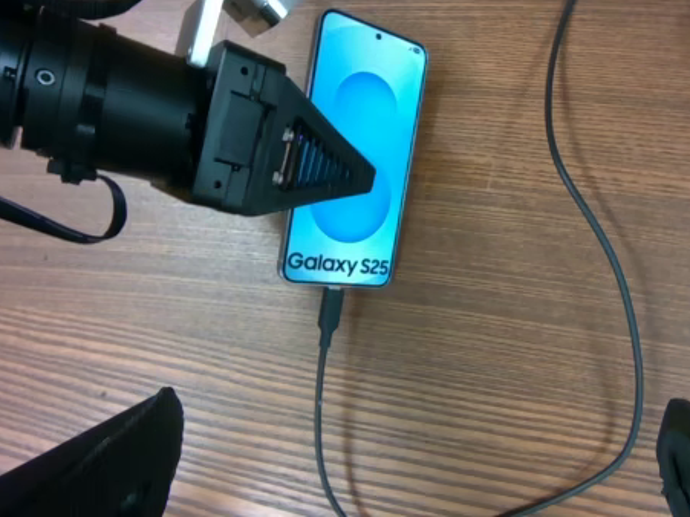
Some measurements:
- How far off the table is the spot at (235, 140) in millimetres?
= 124
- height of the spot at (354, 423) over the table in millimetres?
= 0
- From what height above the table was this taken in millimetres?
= 300
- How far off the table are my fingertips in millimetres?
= 205
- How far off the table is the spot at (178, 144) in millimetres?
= 125
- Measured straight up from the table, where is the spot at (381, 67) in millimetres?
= 43
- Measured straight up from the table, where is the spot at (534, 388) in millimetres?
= 0
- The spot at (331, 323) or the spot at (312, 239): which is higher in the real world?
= spot at (312, 239)
